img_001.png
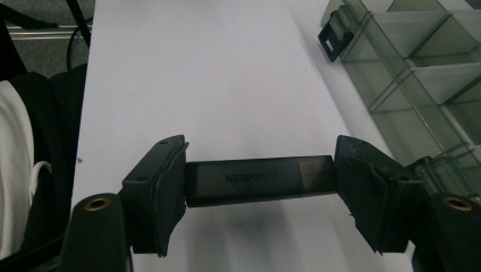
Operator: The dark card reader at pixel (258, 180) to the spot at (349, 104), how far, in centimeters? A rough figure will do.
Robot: About 12 centimeters
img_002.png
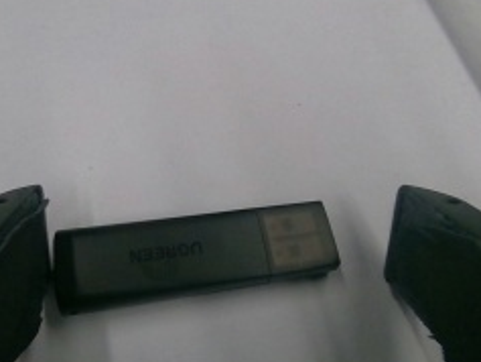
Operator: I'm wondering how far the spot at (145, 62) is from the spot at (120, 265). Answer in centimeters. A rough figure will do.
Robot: About 6 centimeters
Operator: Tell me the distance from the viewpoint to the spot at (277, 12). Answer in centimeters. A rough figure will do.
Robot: About 14 centimeters
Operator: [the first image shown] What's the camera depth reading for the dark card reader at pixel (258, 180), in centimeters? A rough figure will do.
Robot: About 8 centimeters
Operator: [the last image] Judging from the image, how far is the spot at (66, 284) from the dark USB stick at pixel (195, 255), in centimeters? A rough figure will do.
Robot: About 3 centimeters
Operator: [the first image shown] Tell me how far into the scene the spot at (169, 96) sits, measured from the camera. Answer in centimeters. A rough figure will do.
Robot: About 16 centimeters
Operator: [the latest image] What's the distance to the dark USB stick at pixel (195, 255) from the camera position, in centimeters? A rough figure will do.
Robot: About 10 centimeters
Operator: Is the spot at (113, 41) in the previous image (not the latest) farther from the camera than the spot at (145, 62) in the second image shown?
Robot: Yes
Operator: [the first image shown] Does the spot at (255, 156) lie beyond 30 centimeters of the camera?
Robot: No
